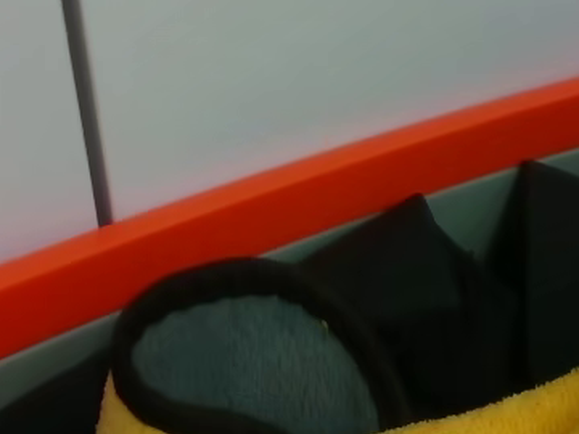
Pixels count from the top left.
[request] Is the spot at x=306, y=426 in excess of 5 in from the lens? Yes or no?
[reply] Yes
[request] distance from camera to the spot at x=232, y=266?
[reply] Looks like 26.4 cm.
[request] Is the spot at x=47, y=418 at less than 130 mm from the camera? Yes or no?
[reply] No
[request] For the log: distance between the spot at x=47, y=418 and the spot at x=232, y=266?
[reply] It's about 6.2 cm.
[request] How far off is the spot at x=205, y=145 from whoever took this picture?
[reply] It's about 25.6 cm away.
